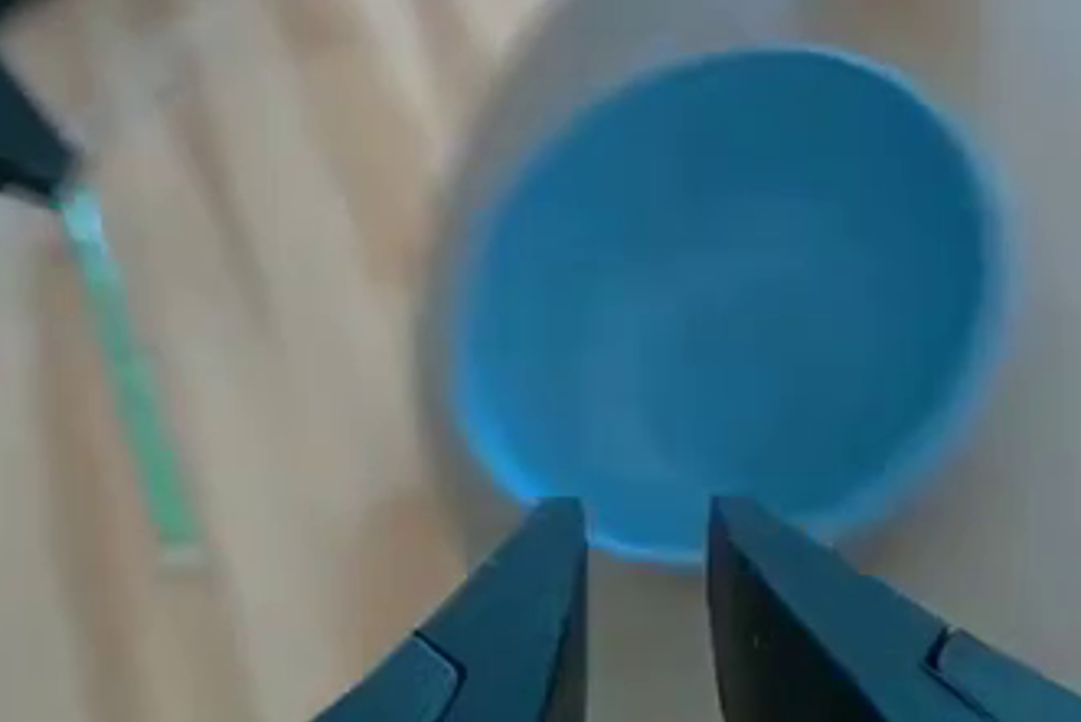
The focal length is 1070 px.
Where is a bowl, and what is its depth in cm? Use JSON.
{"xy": [726, 315], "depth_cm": 33.6}
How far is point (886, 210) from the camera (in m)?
0.30
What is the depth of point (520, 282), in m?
0.32
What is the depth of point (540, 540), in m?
0.09
